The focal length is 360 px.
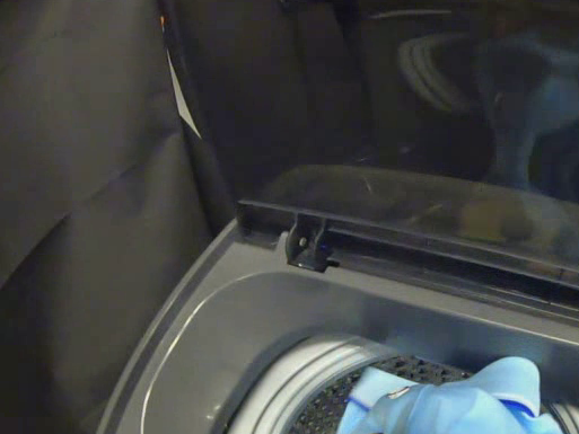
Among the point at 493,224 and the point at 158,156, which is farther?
the point at 158,156

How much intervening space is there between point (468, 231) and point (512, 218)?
0.031 meters

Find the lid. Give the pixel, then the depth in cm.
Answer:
(465, 102), 15.3 cm

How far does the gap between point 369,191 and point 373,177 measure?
0.012m

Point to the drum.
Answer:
(262, 428)

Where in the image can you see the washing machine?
[172,383]

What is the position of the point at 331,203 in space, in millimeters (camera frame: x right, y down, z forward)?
(29, -11, 260)

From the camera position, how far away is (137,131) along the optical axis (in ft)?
1.746

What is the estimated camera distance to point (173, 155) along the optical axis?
570 millimetres

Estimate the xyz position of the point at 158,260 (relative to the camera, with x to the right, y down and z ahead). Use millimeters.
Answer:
(-206, 65, 534)

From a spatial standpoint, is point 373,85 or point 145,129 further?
point 145,129

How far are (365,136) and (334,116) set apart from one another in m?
0.024

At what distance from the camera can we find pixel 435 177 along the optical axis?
19.7 centimetres

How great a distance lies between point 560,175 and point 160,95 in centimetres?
59.6

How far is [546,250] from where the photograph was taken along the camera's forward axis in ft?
0.544

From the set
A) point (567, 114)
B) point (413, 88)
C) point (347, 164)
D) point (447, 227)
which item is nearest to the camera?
point (567, 114)

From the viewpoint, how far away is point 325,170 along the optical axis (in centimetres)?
24.9

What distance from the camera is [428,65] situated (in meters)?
0.155

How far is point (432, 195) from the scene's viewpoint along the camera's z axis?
0.205 meters

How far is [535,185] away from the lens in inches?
6.16
